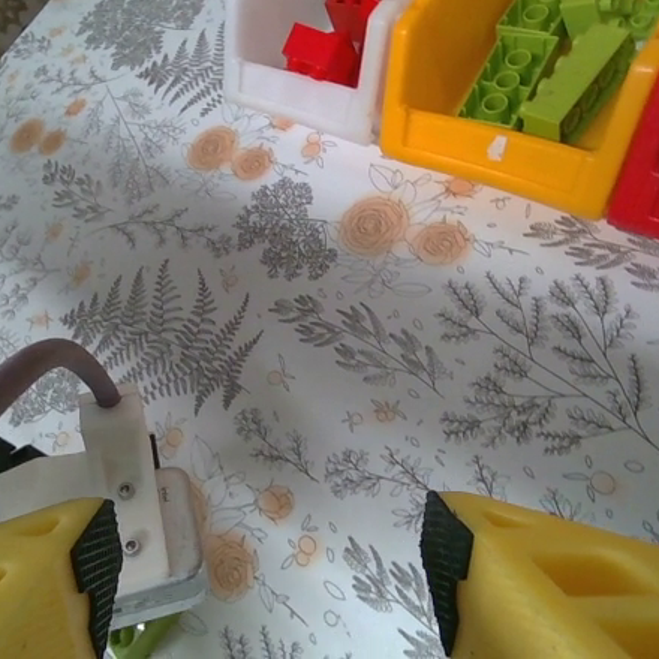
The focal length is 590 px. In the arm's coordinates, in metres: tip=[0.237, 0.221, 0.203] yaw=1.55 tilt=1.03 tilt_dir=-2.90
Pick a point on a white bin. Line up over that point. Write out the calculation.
White bin: at (304, 90)
Going straight down, the gripper lands at: (448, 596)
Gap right in the picture ≈ -0.032 m
Gap up in the picture ≈ 0.270 m
Picture right, in the arm's axes = (cos(yaw), sin(yaw)) = (cos(1.55), sin(1.55)) = (0.021, 1.000)
Picture up, in the arm's axes = (-sin(yaw), cos(yaw)) = (-1.000, 0.021)
Move = gap right × picture right + gap up × picture up = -0.032 × (0.021, 1.000) + 0.270 × (-1.000, 0.021) = (-0.271, -0.026) m
New position = tip + move = (0.237, 0.221) + (-0.271, -0.026) = (-0.034, 0.195) m
Length of the move = √((-0.271)² + (-0.026)²) = 0.272 m
Lined up already (within 0.02 m)? 0.272 ≥ 0.02, so no
